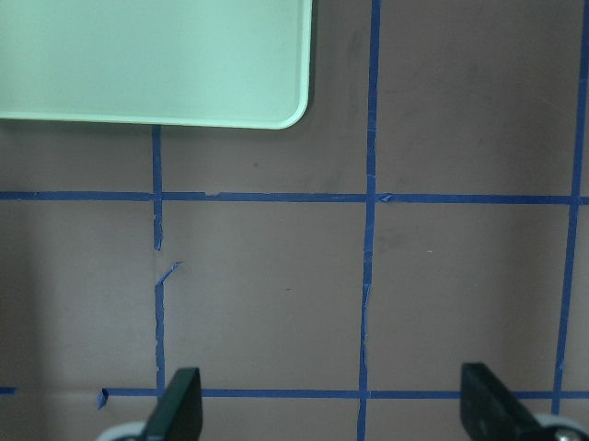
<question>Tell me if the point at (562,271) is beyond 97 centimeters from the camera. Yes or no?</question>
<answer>No.</answer>
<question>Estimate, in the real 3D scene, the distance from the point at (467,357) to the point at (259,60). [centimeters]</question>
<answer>Roughly 42.7 centimeters.</answer>
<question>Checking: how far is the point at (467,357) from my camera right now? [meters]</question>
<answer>Roughly 0.518 meters.</answer>
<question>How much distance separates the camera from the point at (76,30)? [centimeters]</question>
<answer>46.4 centimeters or so.</answer>
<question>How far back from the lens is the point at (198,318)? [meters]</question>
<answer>Close to 0.508 meters.</answer>
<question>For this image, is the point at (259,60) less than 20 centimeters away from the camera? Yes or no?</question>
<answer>No.</answer>
